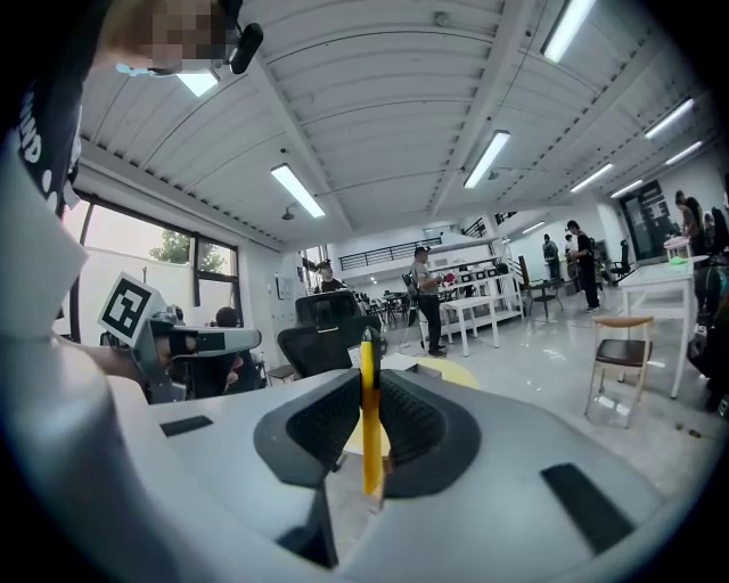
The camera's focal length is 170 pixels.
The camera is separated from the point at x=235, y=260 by 303 cm.
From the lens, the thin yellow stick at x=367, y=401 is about 10 cm away.
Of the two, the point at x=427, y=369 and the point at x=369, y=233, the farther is the point at x=369, y=233.
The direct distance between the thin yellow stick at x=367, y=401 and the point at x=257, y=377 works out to 161 cm.
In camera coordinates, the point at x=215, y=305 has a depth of 251 cm.
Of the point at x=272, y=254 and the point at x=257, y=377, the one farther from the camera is the point at x=272, y=254.
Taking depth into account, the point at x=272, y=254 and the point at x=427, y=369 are 440 cm apart.
